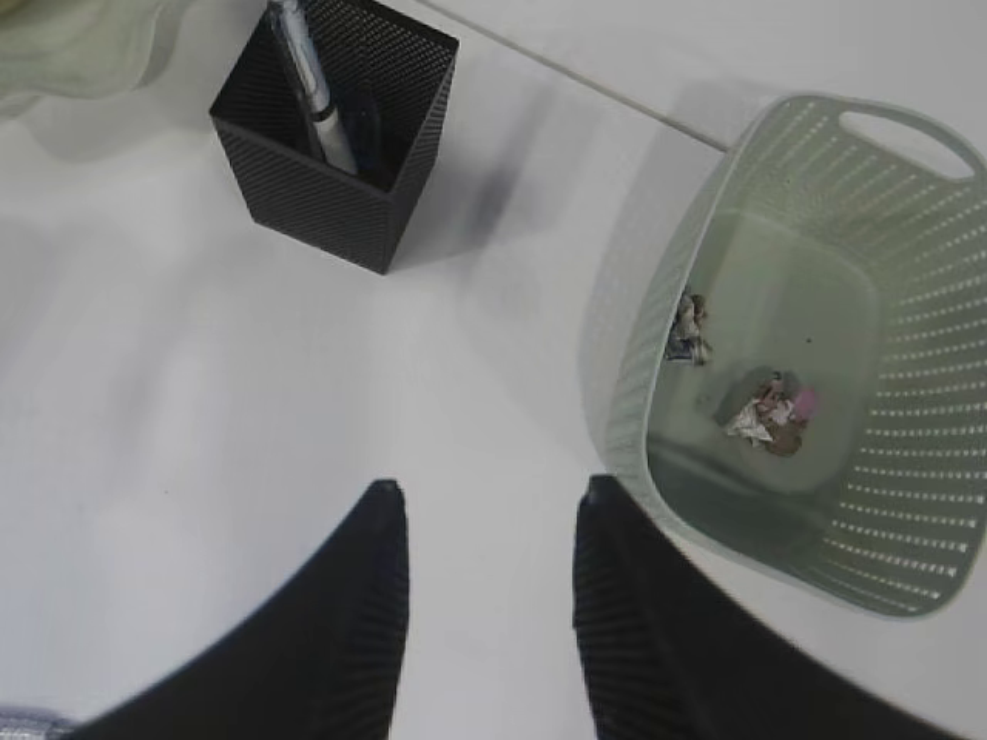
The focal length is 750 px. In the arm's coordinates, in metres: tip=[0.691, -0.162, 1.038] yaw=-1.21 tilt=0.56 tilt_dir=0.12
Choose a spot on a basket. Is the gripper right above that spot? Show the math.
Basket: at (827, 339)
Spot straight below the gripper: (405, 451)
Offset right in the picture ≈ 0.228 m
Offset up in the picture ≈ 0.056 m
Picture right, in the arm's axes = (cos(yaw), sin(yaw)) = (cos(-1.21), sin(-1.21)) = (0.353, -0.936)
Picture up, in the arm's axes = (-sin(yaw), cos(yaw)) = (0.936, 0.353)
Move = offset right × picture right + offset up × picture up = 0.228 × (0.353, -0.936) + 0.056 × (0.936, 0.353) = (0.133, -0.194) m
New position = tip + move = (0.691, -0.162) + (0.133, -0.194) = (0.824, -0.356) m
Length of the move = √(0.133² + (-0.194)²) = 0.235 m
Lined up (within 0.02 m)? 0.235 ≥ 0.02, so no
